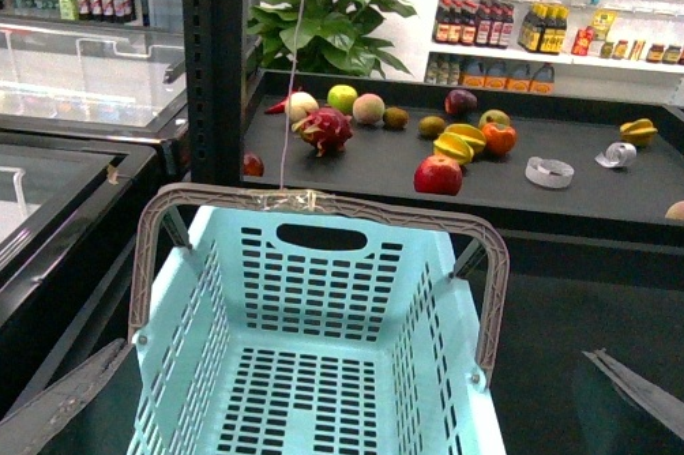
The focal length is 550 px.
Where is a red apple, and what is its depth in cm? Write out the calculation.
Pixel: (438, 173)
Endpoints: (416, 172), (462, 177)
Span in the image = √((462 − 416)² + (177 − 172)²) = 46 px
Actual span ≈ 9.3 cm
Depth = focal length × actual span ÷ span in the image = 550 × 9.3 ÷ 46 = 111.2 cm
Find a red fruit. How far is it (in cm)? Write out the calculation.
Pixel: (326, 131)
Endpoints: (310, 113), (344, 148)
Span in the image = √((344 − 310)² + (148 − 113)²) = 49 px
Actual span ≈ 11.6 cm
Depth = focal length × actual span ÷ span in the image = 550 × 11.6 ÷ 49 = 130.2 cm
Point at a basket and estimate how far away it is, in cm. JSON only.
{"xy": [318, 439], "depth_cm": 61.7}
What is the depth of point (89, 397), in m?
0.081
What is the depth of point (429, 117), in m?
1.444
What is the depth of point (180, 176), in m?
0.958
